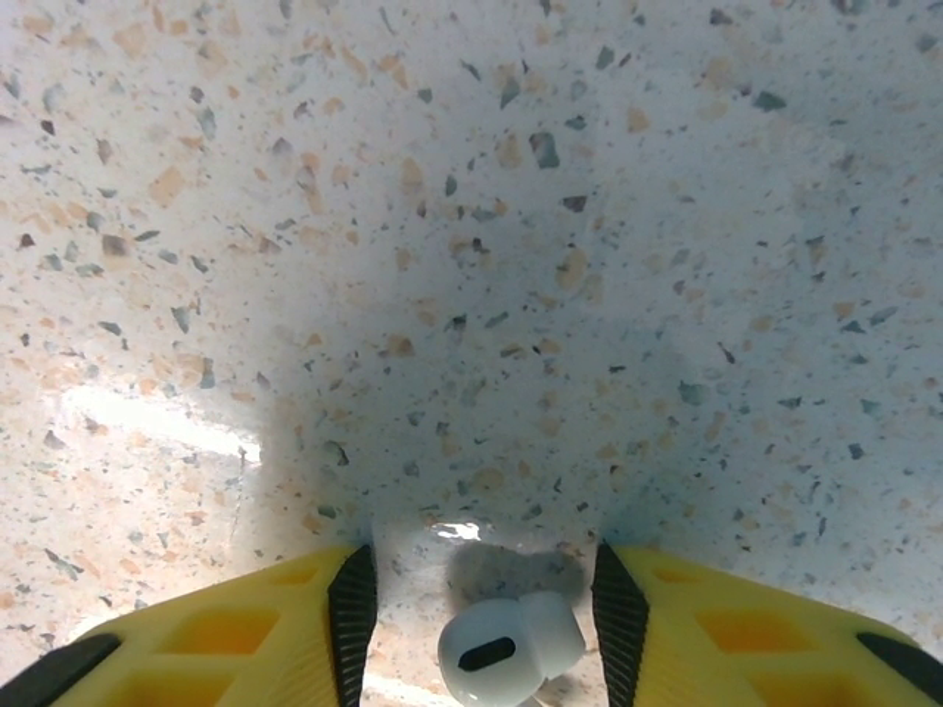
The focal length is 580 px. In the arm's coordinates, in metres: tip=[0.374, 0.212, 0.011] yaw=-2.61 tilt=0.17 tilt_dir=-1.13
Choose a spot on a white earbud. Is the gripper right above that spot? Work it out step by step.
White earbud: at (510, 647)
Spot straight below the gripper: (482, 573)
Error right in the image ~ 0.004 m
Error up in the image ~ -0.007 m
Image right, in the arm's axes = (cos(yaw), sin(yaw)) = (cos(-2.61), sin(-2.61)) = (-0.862, -0.507)
Image up, in the arm's axes = (-sin(yaw), cos(yaw)) = (0.507, -0.862)
Move = error right * image right + error up * image up = 0.004 * (-0.862, -0.507) + (-0.007) * (0.507, -0.862) = (-0.007, 0.004) m
Target = tip + move = (0.374, 0.212) + (-0.007, 0.004) = (0.367, 0.216) m
Distance to move = sqrt((-0.007)**2 + 0.004**2) = 0.008 m
Lined up (within 0.02 m)? 0.008 < 0.02, so yes
